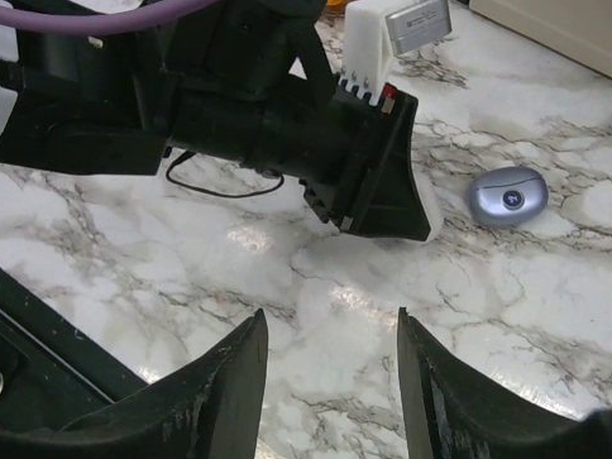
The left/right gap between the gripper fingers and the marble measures 0.209 m right.
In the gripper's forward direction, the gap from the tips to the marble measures 0.143 m.
